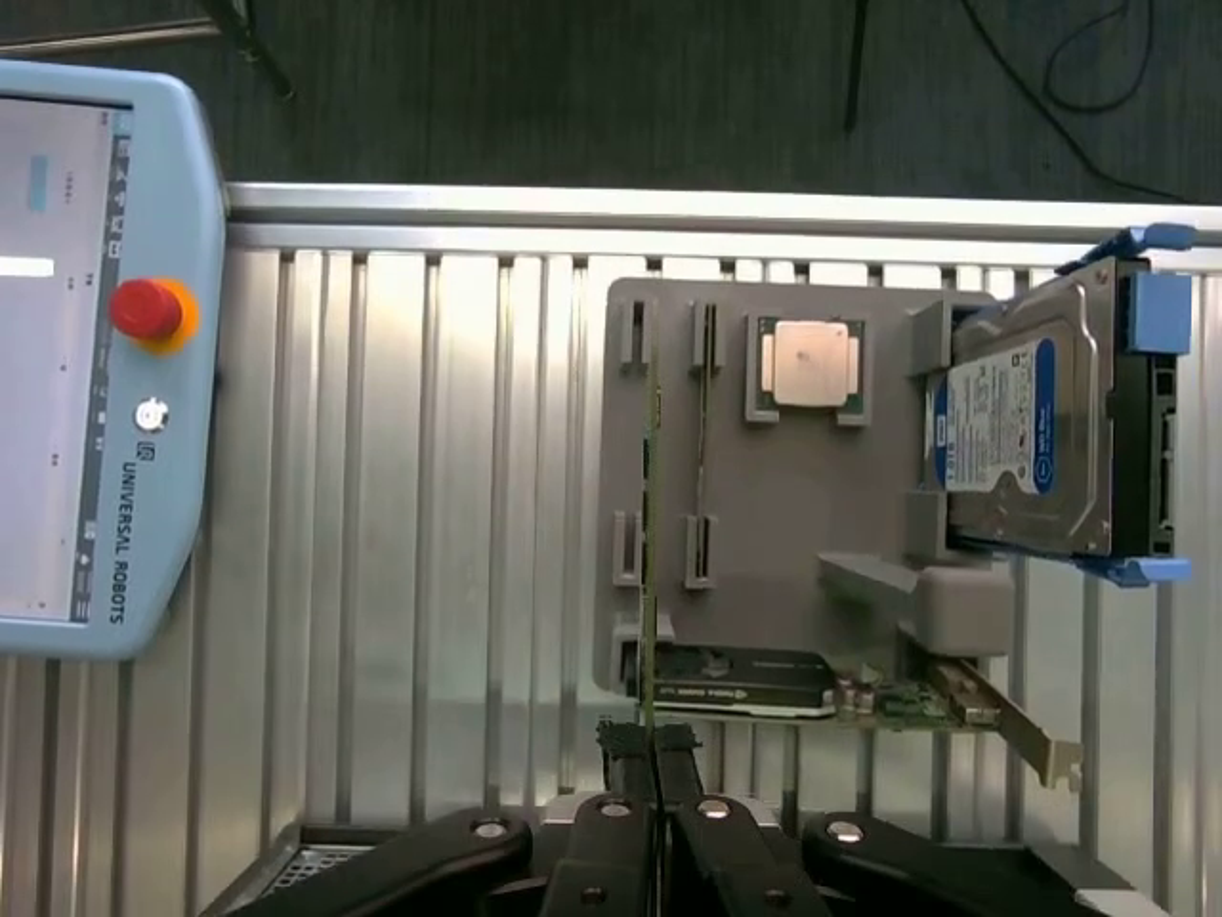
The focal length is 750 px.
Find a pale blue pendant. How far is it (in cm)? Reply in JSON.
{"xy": [96, 344], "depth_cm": 37.3}
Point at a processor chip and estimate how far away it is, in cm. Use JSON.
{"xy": [806, 367], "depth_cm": 38.2}
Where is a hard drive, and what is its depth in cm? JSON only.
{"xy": [1024, 430], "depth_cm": 29.6}
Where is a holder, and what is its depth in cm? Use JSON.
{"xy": [764, 556], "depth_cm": 39.2}
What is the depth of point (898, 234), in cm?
41.1
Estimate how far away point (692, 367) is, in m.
0.39
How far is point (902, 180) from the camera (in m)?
1.26
